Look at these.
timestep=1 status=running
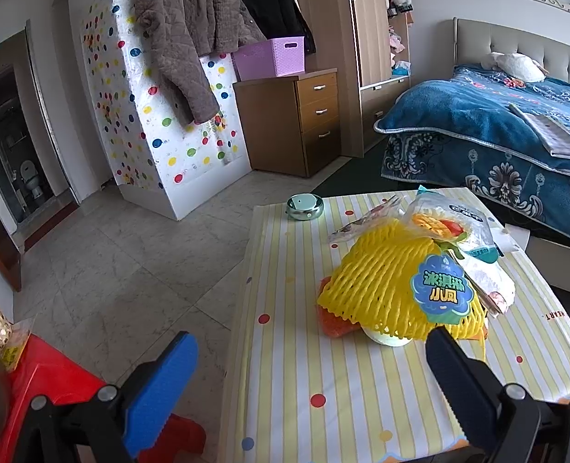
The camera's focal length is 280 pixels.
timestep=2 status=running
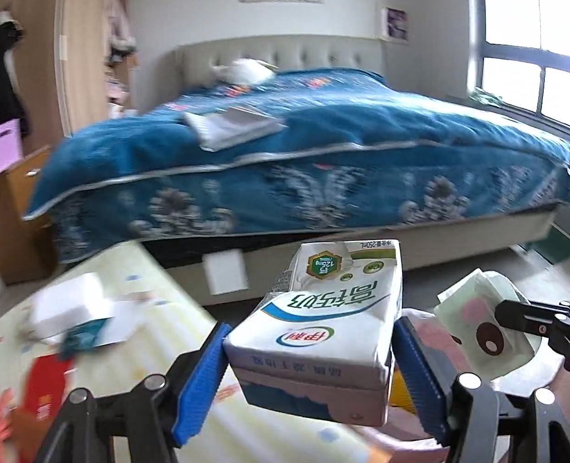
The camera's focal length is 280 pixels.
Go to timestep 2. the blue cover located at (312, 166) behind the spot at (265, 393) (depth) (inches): 17.0
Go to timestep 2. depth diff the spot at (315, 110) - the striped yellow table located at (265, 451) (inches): 14.3
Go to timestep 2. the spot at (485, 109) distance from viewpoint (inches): 66.0
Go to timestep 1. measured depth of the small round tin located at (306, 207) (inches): 19.7
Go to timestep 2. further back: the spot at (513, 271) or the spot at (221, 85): spot at (221, 85)
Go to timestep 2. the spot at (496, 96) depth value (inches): 61.4
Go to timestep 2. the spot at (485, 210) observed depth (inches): 26.0
